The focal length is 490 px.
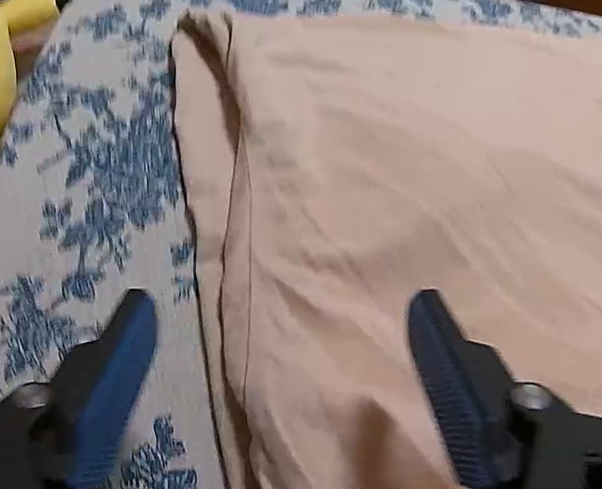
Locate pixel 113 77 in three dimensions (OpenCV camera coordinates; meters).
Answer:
(-0.106, -0.092, 0.253)

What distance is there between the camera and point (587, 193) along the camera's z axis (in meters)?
0.235

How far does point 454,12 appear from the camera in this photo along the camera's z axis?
36.4 cm

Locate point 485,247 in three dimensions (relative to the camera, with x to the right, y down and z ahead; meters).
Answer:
(0.079, 0.003, 0.202)

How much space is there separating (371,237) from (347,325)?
4.3 cm

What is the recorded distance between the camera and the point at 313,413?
0.486 ft

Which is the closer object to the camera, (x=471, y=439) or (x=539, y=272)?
(x=471, y=439)

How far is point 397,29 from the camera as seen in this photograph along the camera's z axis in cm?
32.4

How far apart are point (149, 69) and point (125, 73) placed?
0.045ft

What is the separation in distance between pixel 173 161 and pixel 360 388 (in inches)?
5.11

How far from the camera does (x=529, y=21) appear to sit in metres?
0.380

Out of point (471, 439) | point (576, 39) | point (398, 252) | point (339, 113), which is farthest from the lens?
point (576, 39)

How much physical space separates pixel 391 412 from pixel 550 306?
88 mm

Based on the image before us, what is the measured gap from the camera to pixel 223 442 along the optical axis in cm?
14.3

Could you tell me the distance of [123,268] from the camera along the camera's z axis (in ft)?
0.586

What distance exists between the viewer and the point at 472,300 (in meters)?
0.184

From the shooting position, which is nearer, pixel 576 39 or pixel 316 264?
pixel 316 264

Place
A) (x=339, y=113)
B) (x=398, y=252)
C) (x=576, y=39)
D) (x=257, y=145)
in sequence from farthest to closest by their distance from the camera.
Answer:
1. (x=576, y=39)
2. (x=339, y=113)
3. (x=257, y=145)
4. (x=398, y=252)

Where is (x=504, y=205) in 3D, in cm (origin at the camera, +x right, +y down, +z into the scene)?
(9.7, -1.6, 22.1)

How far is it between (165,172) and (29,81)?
11.6cm

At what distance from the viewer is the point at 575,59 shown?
342 millimetres

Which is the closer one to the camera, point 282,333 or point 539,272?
point 282,333

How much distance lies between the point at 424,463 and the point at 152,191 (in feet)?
0.492
